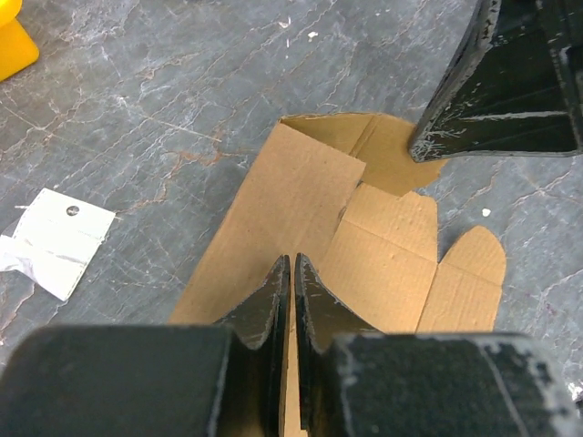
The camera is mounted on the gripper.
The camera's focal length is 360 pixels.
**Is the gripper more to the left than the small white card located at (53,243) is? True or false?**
False.

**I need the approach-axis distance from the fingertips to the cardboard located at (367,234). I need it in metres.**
Around 0.079 m forward.

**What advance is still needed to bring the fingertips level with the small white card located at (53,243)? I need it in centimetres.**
5.6 cm along the approach axis.

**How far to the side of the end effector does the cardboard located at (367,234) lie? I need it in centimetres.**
I'd say 5.4 cm to the right.

